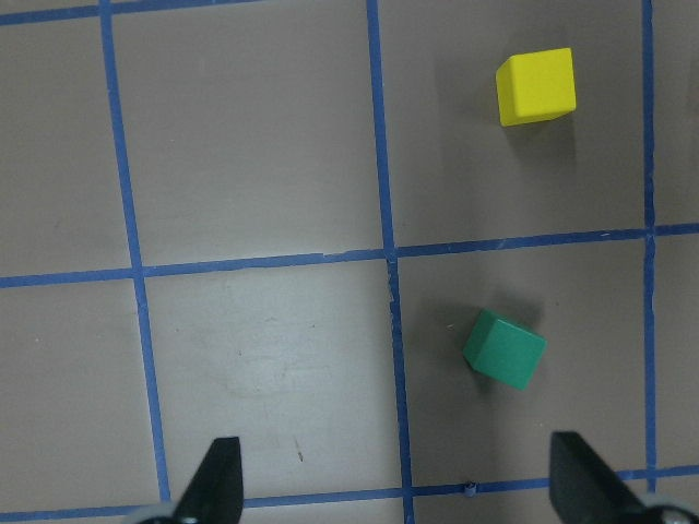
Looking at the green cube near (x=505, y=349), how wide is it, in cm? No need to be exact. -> 6
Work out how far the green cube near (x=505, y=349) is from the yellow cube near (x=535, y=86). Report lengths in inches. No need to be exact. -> 9
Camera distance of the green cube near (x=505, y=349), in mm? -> 435
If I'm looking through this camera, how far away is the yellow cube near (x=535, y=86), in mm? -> 413
